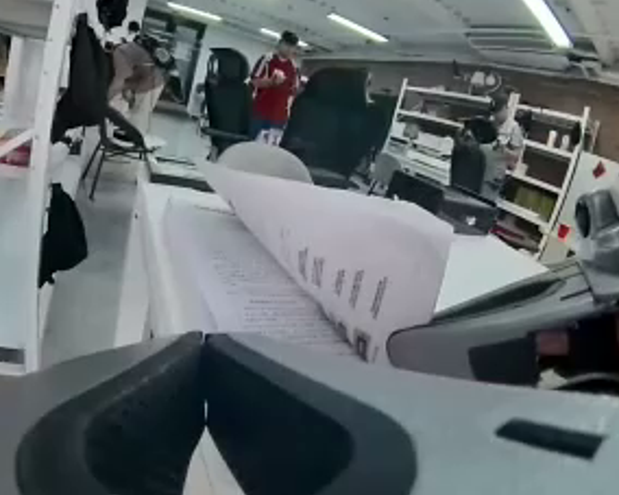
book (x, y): (299, 269)
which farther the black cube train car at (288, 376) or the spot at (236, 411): Not in frame.
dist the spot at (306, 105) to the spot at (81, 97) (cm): 110
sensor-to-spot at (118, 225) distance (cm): 161
